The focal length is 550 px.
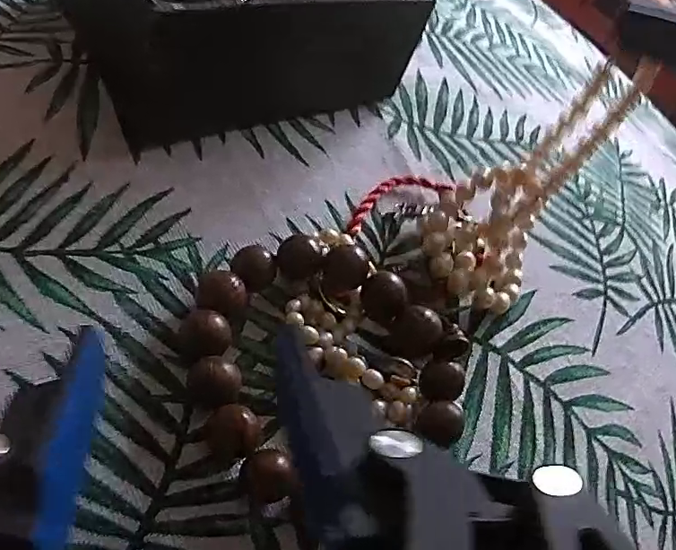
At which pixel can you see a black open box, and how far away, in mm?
(244, 39), 163 mm

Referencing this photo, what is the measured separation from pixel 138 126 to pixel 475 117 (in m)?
0.171

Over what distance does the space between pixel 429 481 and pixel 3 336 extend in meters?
0.112

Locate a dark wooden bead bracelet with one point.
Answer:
[237, 355]

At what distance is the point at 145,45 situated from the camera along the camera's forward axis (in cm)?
14.6

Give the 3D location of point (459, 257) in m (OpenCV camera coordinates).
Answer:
(0.040, -0.005, 0.177)

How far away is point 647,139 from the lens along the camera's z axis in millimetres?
348

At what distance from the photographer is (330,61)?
0.199m

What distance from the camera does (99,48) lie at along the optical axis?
181mm

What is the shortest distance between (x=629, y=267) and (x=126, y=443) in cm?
23.2

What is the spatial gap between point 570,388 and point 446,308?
0.192 ft

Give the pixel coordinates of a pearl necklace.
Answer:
(533,176)

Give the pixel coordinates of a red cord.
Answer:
[406, 181]

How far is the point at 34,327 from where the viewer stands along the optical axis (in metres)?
0.130

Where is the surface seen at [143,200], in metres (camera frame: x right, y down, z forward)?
(-0.062, -0.023, 0.167)

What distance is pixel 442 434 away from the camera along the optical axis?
142mm

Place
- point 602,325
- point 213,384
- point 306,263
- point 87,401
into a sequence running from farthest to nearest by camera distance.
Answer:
point 602,325 → point 306,263 → point 213,384 → point 87,401

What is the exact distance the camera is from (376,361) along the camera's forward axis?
0.507 feet

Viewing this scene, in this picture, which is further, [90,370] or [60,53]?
[60,53]

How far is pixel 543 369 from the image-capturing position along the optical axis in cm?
18.8
